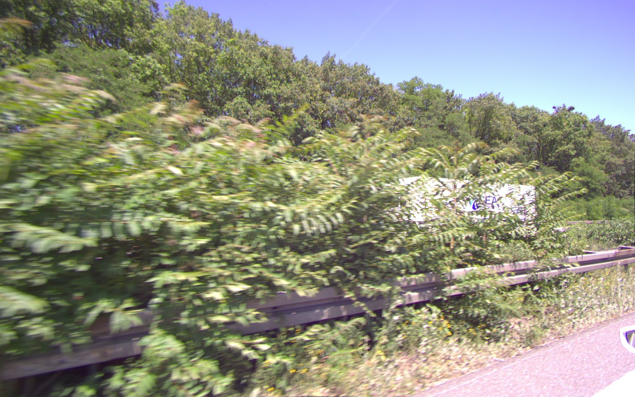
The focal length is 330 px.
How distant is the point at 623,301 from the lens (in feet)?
16.5

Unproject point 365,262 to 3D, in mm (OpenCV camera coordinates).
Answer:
(422, 549, 3035)

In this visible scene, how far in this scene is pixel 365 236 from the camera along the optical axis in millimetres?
3237

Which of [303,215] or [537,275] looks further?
[537,275]

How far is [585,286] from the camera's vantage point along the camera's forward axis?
4779mm

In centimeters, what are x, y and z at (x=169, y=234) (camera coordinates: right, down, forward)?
(-105, 23, 227)

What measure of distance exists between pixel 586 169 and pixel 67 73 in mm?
74931

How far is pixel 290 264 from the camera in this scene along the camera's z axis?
2.67 meters

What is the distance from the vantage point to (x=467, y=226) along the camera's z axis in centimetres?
402

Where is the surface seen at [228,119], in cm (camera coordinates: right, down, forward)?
(-71, -61, 254)

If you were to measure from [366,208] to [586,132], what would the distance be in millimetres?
84769

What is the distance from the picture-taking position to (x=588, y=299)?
14.2ft

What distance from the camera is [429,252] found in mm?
3889

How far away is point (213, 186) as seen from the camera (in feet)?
8.65

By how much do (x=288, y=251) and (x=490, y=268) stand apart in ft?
8.85

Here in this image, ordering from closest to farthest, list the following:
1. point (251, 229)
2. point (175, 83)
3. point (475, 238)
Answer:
point (175, 83) → point (251, 229) → point (475, 238)

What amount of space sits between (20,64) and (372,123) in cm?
300

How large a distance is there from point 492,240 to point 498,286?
1.17m

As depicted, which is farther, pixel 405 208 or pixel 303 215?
pixel 405 208

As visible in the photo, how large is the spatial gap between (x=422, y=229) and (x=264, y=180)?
1880 millimetres

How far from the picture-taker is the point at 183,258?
8.06 feet

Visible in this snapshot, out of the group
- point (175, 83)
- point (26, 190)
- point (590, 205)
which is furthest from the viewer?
point (590, 205)
